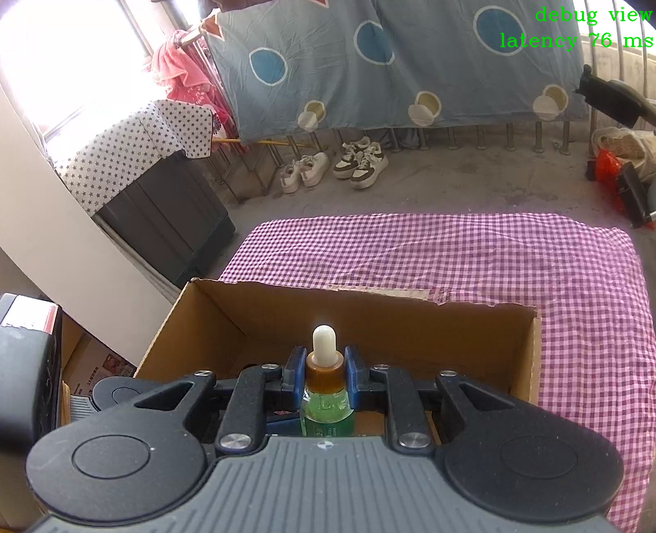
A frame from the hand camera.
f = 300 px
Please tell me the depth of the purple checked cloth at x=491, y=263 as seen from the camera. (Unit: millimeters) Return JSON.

{"estimate_mm": 290}

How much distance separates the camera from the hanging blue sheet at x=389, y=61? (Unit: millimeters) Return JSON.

{"estimate_mm": 984}

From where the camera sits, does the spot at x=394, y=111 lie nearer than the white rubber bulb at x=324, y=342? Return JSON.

{"estimate": false}

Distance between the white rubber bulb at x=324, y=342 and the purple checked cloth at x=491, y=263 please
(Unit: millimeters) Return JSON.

{"estimate_mm": 245}

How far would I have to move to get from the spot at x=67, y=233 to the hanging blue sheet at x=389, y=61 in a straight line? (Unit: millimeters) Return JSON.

{"estimate_mm": 1296}

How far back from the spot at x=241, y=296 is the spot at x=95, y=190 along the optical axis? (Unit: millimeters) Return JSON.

{"estimate_mm": 492}

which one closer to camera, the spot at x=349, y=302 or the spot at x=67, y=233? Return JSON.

{"estimate": "spot at x=349, y=302"}

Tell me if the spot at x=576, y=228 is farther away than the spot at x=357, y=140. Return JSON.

{"estimate": false}

